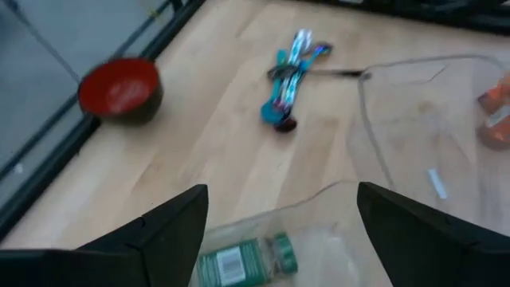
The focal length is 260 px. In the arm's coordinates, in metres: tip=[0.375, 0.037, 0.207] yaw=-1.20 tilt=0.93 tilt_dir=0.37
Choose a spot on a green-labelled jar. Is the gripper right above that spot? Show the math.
Green-labelled jar: pixel (248, 257)
Spot straight below the gripper: (269, 260)
Gap right in the picture ≈ -0.020 m
Gap up in the picture ≈ 0.004 m
Picture right, in the arm's axes = (cos(yaw), sin(yaw)) = (cos(-1.20), sin(-1.20)) = (0.362, -0.932)
Picture up, in the arm's axes = (-sin(yaw), cos(yaw)) = (0.932, 0.362)
Move = gap right * picture right + gap up * picture up = -0.020 * (0.362, -0.932) + 0.004 * (0.932, 0.362) = (-0.004, 0.020) m
New position = tip + move = (0.375, 0.037) + (-0.004, 0.020) = (0.371, 0.057) m
Distance to move = sqrt((-0.004)^2 + 0.020^2) = 0.02040 m
Lined up (within 0.02 m)? 0.02040 >= 0.02, so no
